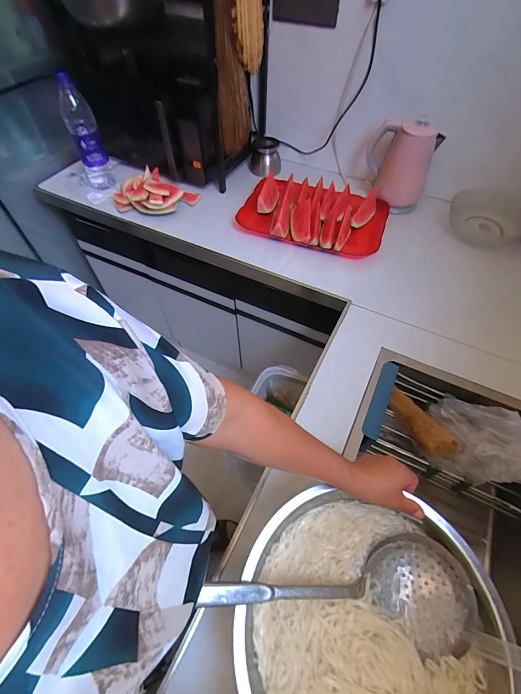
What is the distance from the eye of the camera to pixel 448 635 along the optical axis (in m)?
0.427

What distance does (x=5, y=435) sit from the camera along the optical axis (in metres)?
0.157

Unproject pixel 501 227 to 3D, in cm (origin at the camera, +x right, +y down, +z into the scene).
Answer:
(72.1, -35.8, 96.2)

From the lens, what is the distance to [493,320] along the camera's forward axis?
0.916 m

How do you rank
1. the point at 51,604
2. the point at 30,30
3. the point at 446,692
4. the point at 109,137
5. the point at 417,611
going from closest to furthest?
the point at 51,604 < the point at 446,692 < the point at 417,611 < the point at 30,30 < the point at 109,137

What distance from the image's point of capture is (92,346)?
21.1 centimetres

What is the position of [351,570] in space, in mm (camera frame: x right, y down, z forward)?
(131, 323, 463)

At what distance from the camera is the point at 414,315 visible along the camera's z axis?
0.972 m

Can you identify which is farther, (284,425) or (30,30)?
(30,30)

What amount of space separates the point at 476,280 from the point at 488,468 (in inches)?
24.42

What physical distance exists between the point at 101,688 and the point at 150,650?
0.042 metres

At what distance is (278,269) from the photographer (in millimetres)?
972

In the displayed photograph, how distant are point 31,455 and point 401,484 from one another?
0.438 m

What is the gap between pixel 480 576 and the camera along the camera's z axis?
0.433 meters

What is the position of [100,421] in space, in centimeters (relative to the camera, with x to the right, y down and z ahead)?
(-10.3, 4.8, 20.8)

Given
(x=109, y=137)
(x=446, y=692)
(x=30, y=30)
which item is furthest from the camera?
(x=109, y=137)

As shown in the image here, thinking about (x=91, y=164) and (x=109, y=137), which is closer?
(x=91, y=164)

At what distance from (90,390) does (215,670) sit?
50.8cm

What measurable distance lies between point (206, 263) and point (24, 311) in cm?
86.6

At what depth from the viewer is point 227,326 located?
4.062 ft

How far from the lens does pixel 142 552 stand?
0.248m

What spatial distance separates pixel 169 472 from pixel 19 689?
0.133 meters

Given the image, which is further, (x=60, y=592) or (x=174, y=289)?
(x=174, y=289)
